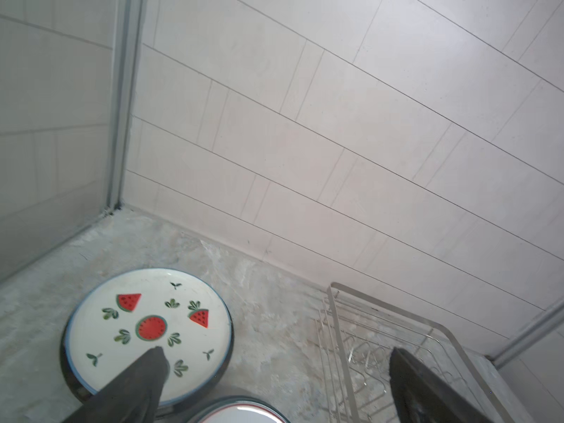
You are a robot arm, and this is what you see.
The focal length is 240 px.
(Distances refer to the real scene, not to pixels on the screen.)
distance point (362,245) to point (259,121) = 15.4 inches
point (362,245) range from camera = 24.7 inches
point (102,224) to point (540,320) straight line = 45.7 inches
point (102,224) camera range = 19.1 inches
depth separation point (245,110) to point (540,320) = 6.3 inches
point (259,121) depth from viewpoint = 20.6 inches
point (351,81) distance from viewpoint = 19.1 inches
